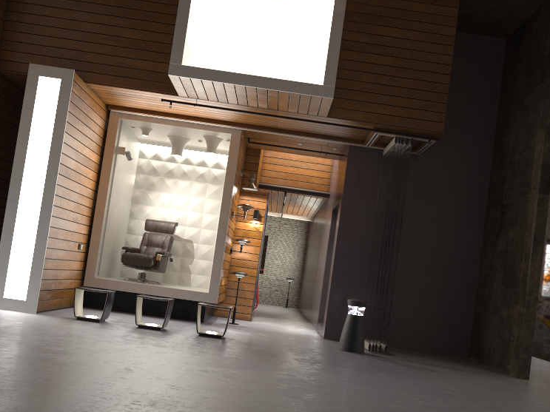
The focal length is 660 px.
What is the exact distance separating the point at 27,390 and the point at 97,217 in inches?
249

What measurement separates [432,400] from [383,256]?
370 cm

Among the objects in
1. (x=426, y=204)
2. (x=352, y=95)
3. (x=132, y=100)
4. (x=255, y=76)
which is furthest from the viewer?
(x=426, y=204)

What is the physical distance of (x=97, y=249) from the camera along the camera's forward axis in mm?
9923

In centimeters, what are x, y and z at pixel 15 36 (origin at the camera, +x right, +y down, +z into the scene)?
(-346, -225, 896)

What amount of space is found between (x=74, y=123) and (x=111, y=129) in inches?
57.3

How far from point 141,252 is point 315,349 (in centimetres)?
412

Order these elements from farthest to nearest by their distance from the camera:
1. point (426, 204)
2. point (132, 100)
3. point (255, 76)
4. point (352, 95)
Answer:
point (426, 204) > point (132, 100) > point (352, 95) > point (255, 76)

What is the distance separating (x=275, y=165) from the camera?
13241 mm

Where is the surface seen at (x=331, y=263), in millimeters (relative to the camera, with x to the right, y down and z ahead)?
(902, 926, 10451)

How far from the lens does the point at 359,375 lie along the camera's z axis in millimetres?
6339

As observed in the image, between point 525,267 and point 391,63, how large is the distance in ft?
10.6

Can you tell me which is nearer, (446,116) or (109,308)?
(109,308)

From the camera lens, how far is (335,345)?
909cm

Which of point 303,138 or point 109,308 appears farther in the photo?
point 303,138

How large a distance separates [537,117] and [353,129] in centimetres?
246

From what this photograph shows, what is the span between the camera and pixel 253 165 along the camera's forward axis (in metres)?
11.8

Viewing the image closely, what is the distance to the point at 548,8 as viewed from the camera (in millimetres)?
8793

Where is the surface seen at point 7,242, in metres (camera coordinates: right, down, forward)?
(-3.30, 0.46, 8.18)

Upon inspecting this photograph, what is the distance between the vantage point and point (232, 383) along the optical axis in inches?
195

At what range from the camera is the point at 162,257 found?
10.7m

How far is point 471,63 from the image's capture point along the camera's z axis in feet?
34.1

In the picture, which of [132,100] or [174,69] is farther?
[132,100]
